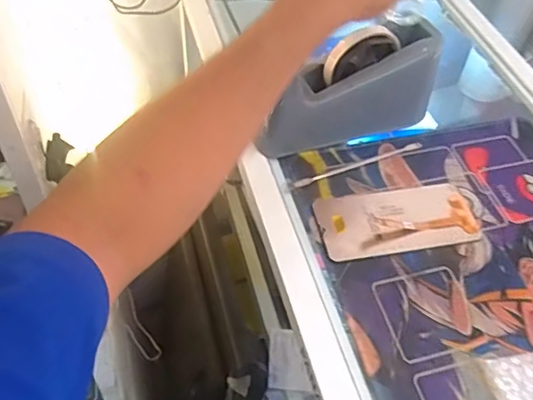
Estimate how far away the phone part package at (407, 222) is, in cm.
50.3
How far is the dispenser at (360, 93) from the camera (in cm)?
54.4
